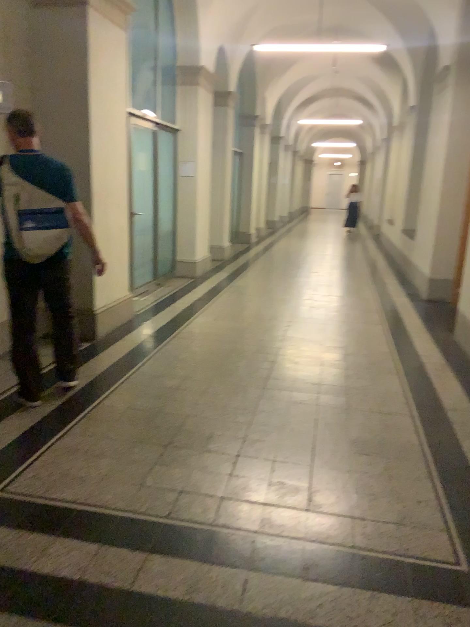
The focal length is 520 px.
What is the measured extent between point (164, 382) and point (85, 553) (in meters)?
1.84

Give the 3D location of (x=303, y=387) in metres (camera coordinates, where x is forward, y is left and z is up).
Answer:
(3.82, -0.51, -0.59)

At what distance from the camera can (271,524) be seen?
2264 millimetres

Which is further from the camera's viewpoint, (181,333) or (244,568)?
(181,333)

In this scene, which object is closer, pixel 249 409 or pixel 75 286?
pixel 249 409

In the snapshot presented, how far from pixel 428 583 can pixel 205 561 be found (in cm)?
85

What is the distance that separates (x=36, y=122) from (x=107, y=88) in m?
0.68

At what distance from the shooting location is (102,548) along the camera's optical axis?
6.78 feet

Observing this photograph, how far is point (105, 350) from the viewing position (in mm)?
4375

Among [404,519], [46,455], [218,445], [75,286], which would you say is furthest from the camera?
[75,286]

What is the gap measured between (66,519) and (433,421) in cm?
228

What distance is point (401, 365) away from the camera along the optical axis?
437 cm

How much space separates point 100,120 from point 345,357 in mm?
2955

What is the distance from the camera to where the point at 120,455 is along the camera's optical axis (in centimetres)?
278

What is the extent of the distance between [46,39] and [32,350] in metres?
2.68

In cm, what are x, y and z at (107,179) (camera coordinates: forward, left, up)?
(468, 114, 115)

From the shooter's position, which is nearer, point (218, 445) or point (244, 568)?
point (244, 568)

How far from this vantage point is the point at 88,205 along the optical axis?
4551mm

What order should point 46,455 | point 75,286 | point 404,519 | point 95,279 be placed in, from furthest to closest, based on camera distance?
point 95,279 → point 75,286 → point 46,455 → point 404,519

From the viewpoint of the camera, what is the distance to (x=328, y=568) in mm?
2012

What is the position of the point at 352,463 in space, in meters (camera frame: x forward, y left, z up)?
(2.80, -0.64, -0.84)

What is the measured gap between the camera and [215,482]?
2.56 metres

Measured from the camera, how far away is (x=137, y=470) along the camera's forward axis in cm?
264
